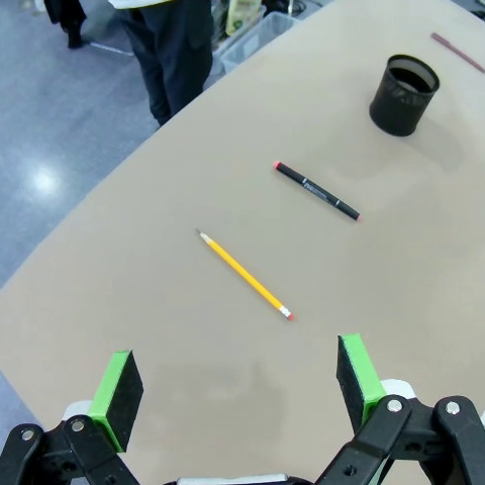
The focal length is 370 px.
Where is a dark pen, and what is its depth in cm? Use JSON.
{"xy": [279, 166], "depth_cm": 48.3}
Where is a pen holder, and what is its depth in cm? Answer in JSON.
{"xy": [405, 111], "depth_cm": 45.6}
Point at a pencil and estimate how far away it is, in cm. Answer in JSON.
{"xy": [209, 241], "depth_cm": 45.1}
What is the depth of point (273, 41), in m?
0.585
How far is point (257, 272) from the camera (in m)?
0.442
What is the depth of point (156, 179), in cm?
49.1
